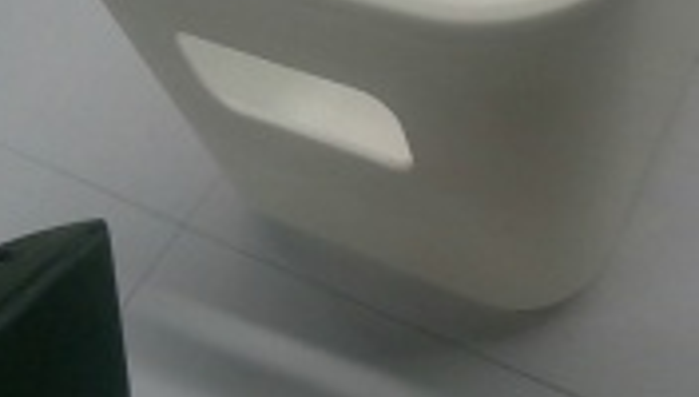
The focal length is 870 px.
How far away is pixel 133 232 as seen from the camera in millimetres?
215

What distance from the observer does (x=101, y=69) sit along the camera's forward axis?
0.25 meters

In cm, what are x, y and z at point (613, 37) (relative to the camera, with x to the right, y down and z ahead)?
(3.3, -2.0, 10.5)

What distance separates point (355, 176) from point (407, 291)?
4.8 cm

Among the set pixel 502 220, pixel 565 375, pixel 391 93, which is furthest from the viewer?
pixel 565 375

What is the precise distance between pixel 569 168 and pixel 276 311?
8.9cm

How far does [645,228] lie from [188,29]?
10.9 centimetres

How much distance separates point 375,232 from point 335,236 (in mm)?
16

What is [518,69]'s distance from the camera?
10.4 centimetres

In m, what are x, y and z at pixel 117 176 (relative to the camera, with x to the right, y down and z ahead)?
(-0.057, -0.005, 0.226)

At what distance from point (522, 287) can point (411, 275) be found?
34 millimetres

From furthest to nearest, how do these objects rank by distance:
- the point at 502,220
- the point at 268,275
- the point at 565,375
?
the point at 268,275, the point at 565,375, the point at 502,220

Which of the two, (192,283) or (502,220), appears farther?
(192,283)

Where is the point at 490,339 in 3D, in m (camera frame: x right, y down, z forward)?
(0.030, 0.030, 0.181)

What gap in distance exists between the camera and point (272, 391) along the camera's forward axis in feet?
0.61

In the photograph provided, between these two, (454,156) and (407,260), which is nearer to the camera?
(454,156)

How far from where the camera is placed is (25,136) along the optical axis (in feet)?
0.78

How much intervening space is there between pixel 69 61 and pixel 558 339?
156mm

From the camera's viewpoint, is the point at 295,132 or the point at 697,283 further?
the point at 697,283

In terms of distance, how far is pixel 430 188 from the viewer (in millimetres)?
140

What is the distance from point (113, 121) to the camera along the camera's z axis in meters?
0.24

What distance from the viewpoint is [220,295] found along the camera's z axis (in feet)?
0.66

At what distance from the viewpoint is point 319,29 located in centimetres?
11.4
